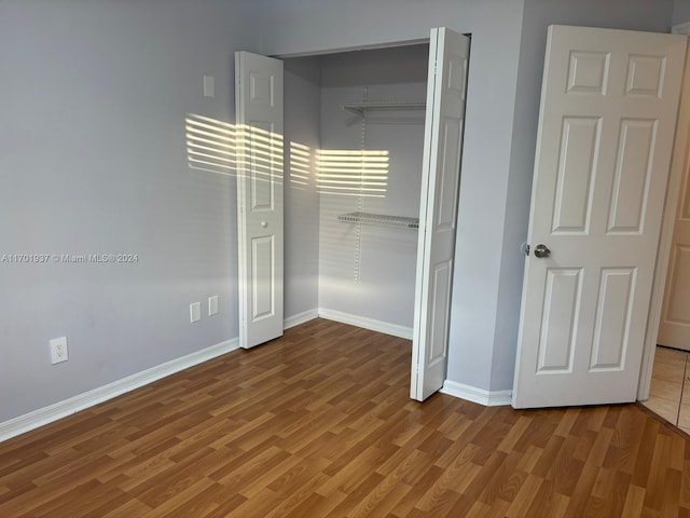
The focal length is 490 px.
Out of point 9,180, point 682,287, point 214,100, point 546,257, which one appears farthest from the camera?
point 682,287

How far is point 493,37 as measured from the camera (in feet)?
8.52

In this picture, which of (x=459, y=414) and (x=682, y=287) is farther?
(x=682, y=287)

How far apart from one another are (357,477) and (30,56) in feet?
7.98

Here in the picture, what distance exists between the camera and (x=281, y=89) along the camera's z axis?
355 cm

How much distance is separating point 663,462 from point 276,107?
3106 mm

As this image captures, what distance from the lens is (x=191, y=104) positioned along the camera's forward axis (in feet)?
10.0

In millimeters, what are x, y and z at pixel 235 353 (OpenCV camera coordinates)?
(-787, 678, 3547)

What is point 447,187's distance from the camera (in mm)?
2758

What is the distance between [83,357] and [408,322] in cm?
230

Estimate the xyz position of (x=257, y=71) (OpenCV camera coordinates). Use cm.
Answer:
(-59, -126, 332)

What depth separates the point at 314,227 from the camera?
4.26 m

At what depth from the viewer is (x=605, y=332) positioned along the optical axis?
2814 mm

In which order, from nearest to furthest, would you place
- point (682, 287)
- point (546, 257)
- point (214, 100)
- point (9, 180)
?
point (9, 180) → point (546, 257) → point (214, 100) → point (682, 287)

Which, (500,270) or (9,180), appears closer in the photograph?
(9,180)

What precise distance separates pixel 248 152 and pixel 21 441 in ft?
6.88

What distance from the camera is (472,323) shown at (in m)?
2.90

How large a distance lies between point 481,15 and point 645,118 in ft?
3.32

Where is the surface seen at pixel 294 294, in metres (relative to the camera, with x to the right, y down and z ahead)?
(-0.42, 0.30, 4.16)

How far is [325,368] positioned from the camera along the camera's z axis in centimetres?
335

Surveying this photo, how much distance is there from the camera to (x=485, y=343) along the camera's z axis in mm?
2877

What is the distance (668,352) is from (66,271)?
426 centimetres

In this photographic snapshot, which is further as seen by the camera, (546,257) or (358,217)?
(358,217)
